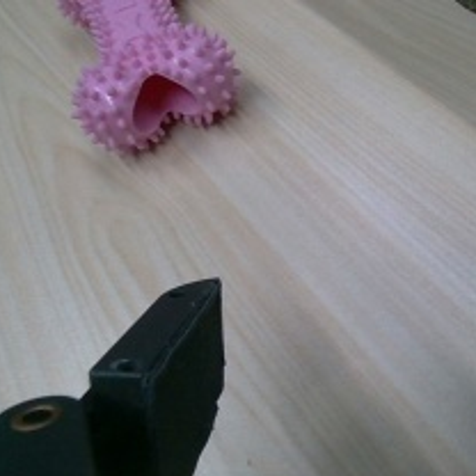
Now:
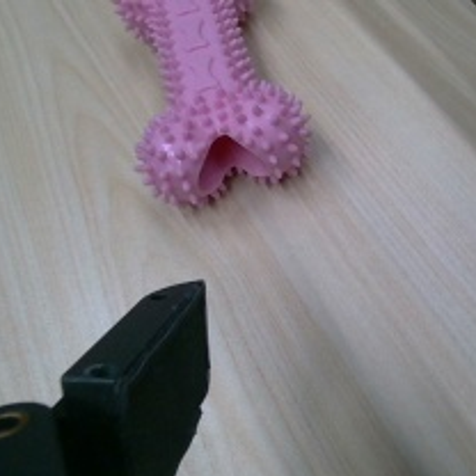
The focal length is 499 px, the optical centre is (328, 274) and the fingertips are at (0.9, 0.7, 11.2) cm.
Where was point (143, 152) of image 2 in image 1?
[77, 97]
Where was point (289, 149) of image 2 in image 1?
[217, 80]
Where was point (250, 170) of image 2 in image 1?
[185, 111]
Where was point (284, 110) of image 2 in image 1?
[208, 44]
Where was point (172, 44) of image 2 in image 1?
[103, 8]
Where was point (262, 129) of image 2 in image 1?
[187, 60]
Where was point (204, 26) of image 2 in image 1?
out of view
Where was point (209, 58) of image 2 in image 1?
[136, 14]
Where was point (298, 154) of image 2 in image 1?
[227, 86]
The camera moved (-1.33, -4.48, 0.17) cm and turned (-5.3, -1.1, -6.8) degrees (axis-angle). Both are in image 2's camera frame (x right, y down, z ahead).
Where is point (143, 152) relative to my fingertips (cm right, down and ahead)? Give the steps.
Match in image 1: (77, 97)
Lens distortion: small
Without the rotation = (77, 97) rotated by (5.3, 1.1, 6.8) degrees = (105, 16)
Shift in y = 16 − 152 = -136 px
Pixels from centre = 16 − 274 = -258 px
Depth = (focal length × move down − pixels from centre × move ahead) ÷ shift = (499 × (-4.48) − (-258) × 0.17) ÷ (-136) = (-2235.52 − (-43.86)) ÷ (-136) = -2191.66 ÷ (-136) = 16.1 cm
Right of the camera = (x − centre x) × depth ÷ focal length = (143 − 328) × 16.1 ÷ 499 = -6.0 cm
Down from the camera = (y − centre y) × depth ÷ focal length = (152 − 274) × 16.1 ÷ 499 = -3.9 cm
From the fingertips = (right, down, depth) − fingertips = (-6.0, -3.9, 16.1) − (0.9, 0.7, 11.2) = (-6.9, -4.6, 4.9) cm
Between the fingers? no
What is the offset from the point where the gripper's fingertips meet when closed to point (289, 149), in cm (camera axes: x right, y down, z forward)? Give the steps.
Match in image 1: (217, 80)
Lens distortion: small
Without the rotation = (217, 80) rotated by (5.3, 1.1, 6.8) degrees = (250, 14)
Shift in y = 14 − 149 = -135 px
Pixels from centre = 14 − 274 = -260 px
Depth = (focal length × move down − pixels from centre × move ahead) ÷ shift = (499 × (-4.48) − (-260) × 0.17) ÷ (-135) = (-2235.52 − (-44.2)) ÷ (-135) = -2191.32 ÷ (-135) = 16.2 cm
Right of the camera = (x − centre x) × depth ÷ focal length = (289 − 328) × 16.2 ÷ 499 = -1.3 cm
Down from the camera = (y − centre y) × depth ÷ focal length = (149 − 274) × 16.2 ÷ 499 = -4.1 cm
From the fingertips = (right, down, depth) − fingertips = (-1.3, -4.1, 16.2) − (0.9, 0.7, 11.2) = (-2.2, -4.8, 5.0) cm
Between the fingers? no
